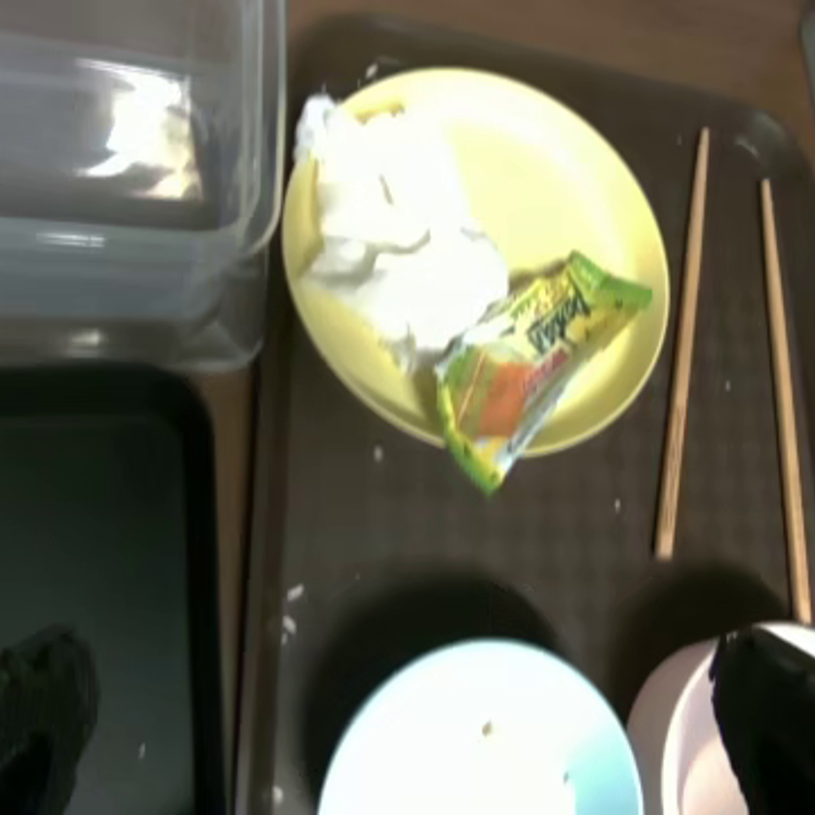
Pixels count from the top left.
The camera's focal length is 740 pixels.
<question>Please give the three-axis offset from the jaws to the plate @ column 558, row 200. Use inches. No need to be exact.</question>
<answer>right by 3 in / up by 0 in / forward by 12 in</answer>
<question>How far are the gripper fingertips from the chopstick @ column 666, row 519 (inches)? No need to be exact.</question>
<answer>11 in</answer>
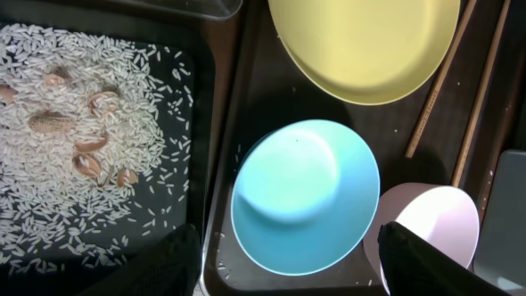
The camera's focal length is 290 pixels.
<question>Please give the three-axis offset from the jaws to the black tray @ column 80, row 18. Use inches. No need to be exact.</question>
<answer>left by 5 in / up by 2 in / forward by 5 in</answer>
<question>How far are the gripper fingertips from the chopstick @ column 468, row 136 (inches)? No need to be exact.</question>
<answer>12 in</answer>
